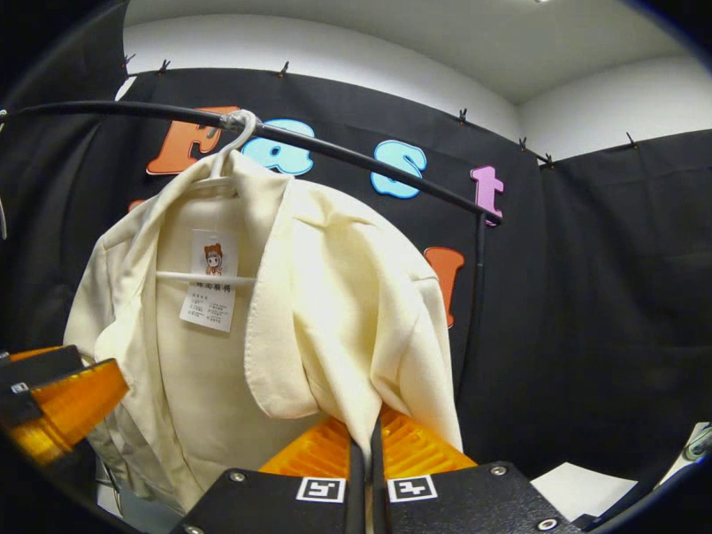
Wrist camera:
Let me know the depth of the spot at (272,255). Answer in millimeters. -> ~144 millimeters.
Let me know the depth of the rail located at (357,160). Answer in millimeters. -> ~329 millimeters.
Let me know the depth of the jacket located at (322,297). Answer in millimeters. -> ~148 millimeters.
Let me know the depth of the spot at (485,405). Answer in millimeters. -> ~932 millimeters.
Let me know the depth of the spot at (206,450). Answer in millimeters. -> ~212 millimeters.
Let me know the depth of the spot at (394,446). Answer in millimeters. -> ~92 millimeters.
